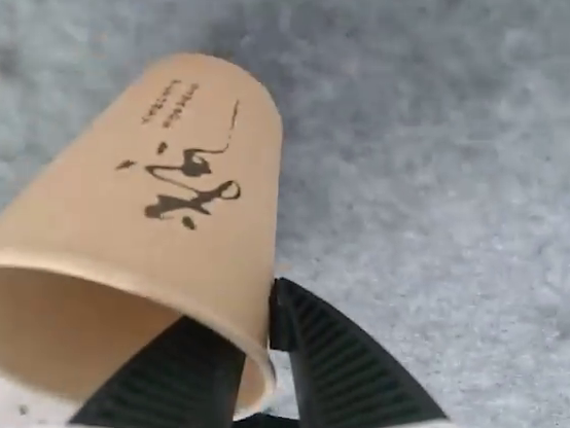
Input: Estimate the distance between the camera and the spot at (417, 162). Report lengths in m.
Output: 0.178
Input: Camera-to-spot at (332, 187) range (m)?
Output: 0.188
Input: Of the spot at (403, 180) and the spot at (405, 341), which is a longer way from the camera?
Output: spot at (405, 341)
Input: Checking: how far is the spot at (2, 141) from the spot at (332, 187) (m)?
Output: 0.143
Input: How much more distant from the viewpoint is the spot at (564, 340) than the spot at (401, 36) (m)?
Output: 0.061
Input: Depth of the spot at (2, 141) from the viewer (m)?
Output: 0.204
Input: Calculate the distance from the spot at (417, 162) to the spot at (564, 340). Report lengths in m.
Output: 0.117
